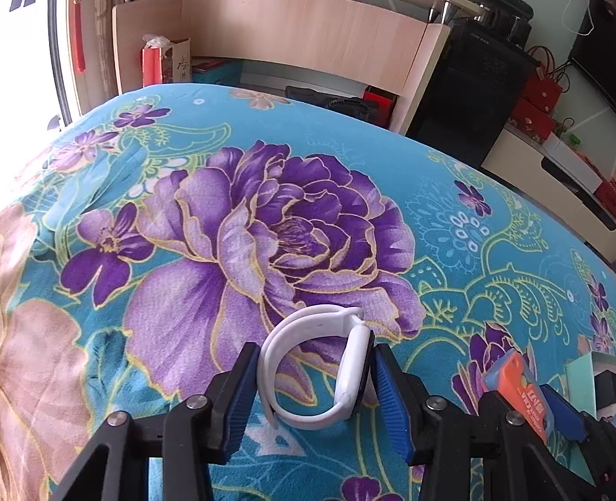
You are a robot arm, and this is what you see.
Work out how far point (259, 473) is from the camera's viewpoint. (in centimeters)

9.1

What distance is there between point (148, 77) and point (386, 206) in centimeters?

126.0

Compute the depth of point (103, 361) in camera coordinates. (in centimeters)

10.5

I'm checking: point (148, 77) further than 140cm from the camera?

No.

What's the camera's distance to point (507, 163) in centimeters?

99.5

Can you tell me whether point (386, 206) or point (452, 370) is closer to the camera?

point (452, 370)

